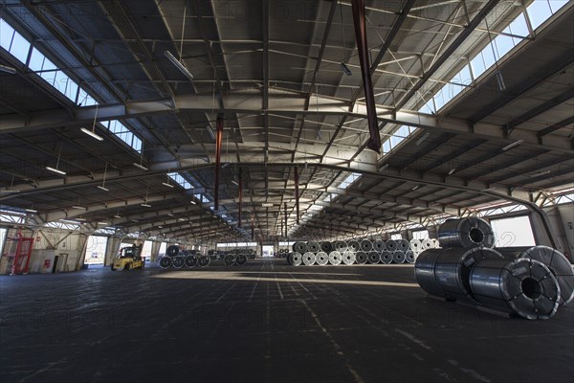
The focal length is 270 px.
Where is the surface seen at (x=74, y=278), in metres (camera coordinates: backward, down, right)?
(-20.69, 6.64, -16.32)

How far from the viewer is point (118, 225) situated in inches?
1425

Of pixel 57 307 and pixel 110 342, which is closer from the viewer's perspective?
pixel 110 342

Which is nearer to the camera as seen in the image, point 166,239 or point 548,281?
point 548,281

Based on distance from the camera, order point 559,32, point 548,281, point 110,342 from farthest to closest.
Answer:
1. point 559,32
2. point 548,281
3. point 110,342

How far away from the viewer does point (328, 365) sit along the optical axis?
382 centimetres

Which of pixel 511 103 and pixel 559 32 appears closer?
pixel 559 32

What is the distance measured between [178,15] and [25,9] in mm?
4382

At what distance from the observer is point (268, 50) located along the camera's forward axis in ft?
34.2

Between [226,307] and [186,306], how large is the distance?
134 cm

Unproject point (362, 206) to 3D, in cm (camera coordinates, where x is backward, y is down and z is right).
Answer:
(-3428, 188, 954)

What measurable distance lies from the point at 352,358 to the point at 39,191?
78.4ft

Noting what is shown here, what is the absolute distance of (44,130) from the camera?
1362 centimetres

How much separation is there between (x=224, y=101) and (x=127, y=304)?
9293 millimetres

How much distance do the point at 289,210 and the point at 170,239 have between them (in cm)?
2824

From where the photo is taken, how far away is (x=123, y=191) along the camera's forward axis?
2383 centimetres

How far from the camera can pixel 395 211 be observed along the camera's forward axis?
34.9 m

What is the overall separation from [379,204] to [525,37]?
25.1 meters

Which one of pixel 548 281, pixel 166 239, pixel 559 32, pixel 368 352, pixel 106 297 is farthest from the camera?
pixel 166 239

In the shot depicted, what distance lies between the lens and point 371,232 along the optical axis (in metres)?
51.0

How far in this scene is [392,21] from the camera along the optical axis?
9484mm

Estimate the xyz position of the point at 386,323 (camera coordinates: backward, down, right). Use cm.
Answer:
(-593, 289, 218)

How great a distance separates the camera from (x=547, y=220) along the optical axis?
813 inches
